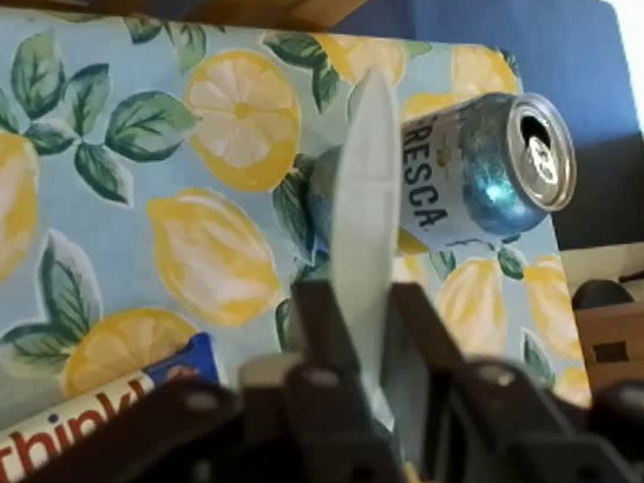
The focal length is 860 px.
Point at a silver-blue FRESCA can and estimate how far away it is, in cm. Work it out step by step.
Position in the image: (488, 151)
Endpoints: (470, 100), (492, 241)
Apparent span = √((492 - 470)² + (241 - 100)²) = 143 px
Real span ≈ 6.4 cm
Distance = focal length · real span / apparent span = 860 · 6.4 / 143 = 38.5 cm
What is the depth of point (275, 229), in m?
0.438
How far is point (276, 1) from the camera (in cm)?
48.7
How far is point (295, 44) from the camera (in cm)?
47.5
